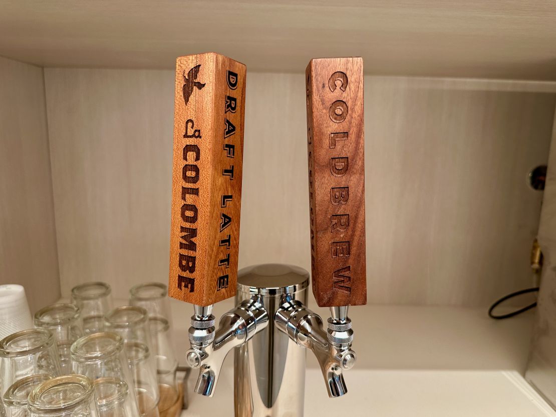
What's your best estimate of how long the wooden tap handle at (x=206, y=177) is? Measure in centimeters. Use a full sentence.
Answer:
The object referred to as the wooden tap handle at (x=206, y=177) is roughly 22.7 centimetres long.
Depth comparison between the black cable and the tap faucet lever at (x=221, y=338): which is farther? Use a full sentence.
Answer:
Depth comparison of the black cable and the tap faucet lever at (x=221, y=338): the farther is the black cable.
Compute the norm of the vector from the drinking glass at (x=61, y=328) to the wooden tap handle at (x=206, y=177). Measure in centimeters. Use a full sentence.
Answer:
Measured in 3D, the distance from the drinking glass at (x=61, y=328) to the wooden tap handle at (x=206, y=177) is 30.2 centimetres.
